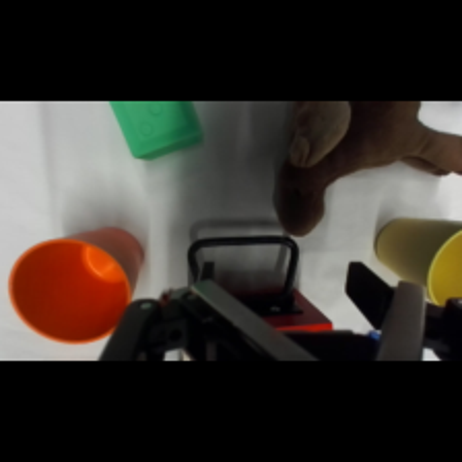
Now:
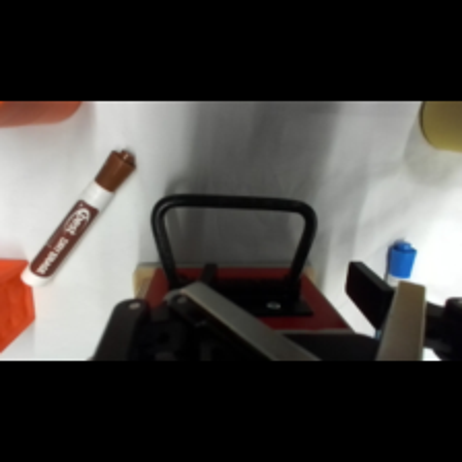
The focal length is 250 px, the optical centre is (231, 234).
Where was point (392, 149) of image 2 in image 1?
hidden
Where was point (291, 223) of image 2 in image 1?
hidden
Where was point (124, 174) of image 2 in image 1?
hidden
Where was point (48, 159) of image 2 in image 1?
hidden
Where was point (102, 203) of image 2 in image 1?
hidden
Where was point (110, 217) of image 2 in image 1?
hidden
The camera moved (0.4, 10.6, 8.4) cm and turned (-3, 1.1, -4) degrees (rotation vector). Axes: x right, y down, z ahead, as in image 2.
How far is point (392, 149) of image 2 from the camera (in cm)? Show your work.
Match in image 1: hidden, so can't triangulate
Estimated depth ~ 20.3 cm
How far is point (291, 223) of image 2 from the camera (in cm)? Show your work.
Match in image 1: hidden, so can't triangulate
Estimated depth ~ 21.3 cm
